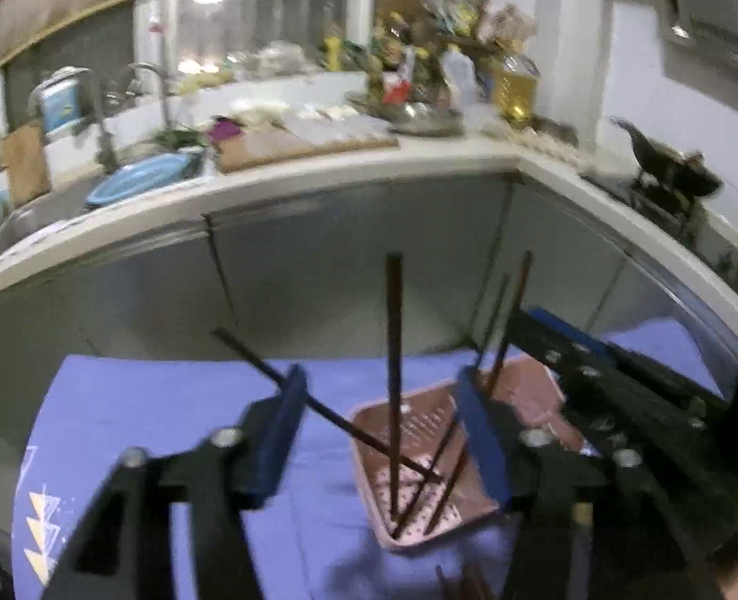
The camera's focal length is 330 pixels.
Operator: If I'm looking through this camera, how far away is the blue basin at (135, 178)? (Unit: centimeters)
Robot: Its depth is about 58.0 cm.
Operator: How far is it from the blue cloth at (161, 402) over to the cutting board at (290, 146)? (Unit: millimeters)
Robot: I'd say 546 mm.
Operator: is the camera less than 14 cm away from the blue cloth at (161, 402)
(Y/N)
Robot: N
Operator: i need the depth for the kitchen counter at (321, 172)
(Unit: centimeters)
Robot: It's roughly 57.5 cm from the lens.
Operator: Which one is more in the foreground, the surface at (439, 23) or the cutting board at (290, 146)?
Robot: the cutting board at (290, 146)
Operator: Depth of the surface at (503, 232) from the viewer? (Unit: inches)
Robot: The camera is 35.3 in from the surface at (503, 232).
